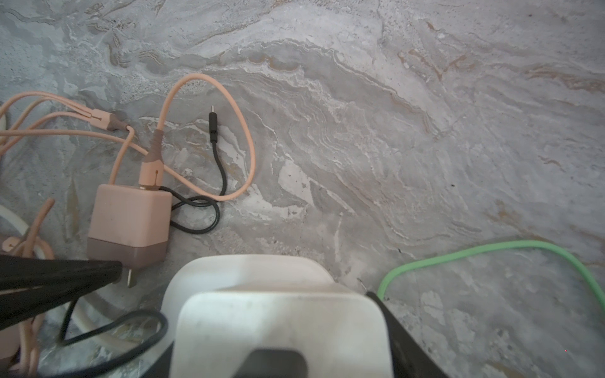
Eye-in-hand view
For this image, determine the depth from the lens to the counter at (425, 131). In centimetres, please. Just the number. 15.6
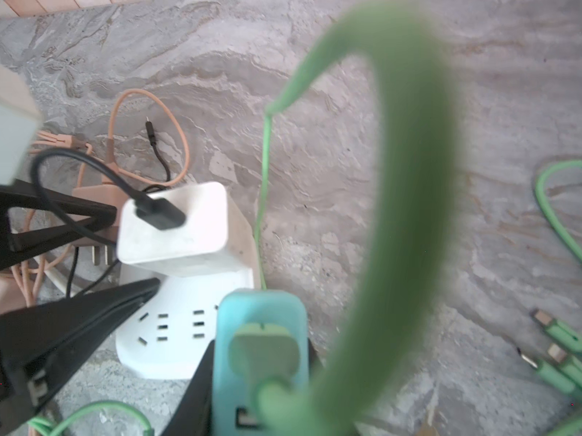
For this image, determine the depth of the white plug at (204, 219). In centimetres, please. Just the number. 10.4
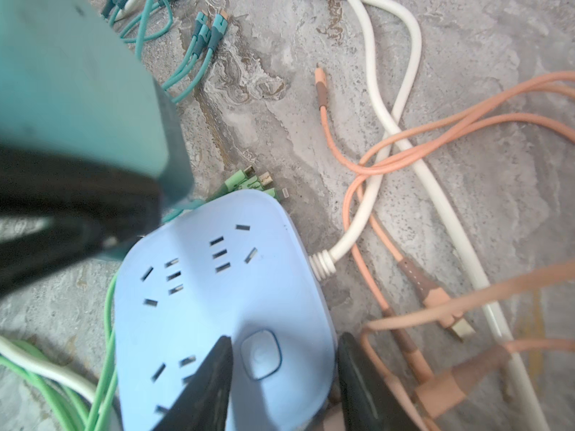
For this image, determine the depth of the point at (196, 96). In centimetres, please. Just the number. 19.4
